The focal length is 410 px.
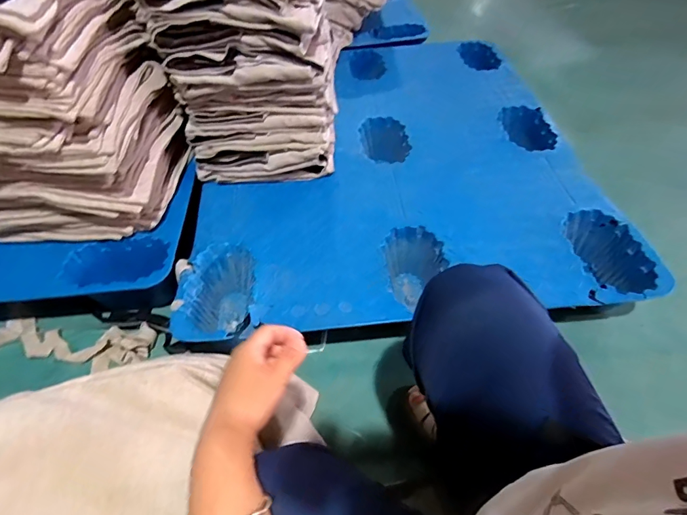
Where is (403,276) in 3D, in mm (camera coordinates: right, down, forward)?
(149, 46, 1029)

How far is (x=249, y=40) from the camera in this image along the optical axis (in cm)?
86.4

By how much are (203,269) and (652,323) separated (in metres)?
0.98

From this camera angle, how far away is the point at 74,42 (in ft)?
2.37

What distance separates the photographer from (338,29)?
1538mm

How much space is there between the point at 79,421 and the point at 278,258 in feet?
1.50

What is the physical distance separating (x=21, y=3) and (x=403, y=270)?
876mm

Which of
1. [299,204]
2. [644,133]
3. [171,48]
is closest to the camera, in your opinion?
[171,48]

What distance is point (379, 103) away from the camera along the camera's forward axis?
1305 mm

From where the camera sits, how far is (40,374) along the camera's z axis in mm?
889

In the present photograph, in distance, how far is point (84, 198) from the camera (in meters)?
0.85

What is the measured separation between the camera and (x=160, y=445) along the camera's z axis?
571 millimetres

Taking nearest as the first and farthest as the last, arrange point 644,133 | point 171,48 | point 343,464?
point 343,464 → point 171,48 → point 644,133

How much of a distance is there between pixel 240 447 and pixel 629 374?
0.83 m

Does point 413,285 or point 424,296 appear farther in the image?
point 413,285

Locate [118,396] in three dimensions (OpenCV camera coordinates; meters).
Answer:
(-0.348, 0.215, 0.643)

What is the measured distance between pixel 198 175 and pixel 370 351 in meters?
0.61

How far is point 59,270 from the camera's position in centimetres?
92.4

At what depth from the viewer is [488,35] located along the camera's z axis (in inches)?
87.11

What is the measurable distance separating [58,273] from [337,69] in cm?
102.3

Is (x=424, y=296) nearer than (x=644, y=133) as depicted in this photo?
Yes

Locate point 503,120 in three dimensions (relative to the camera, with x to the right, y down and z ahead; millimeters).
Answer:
(468, -399, 1206)

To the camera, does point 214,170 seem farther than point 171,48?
Yes
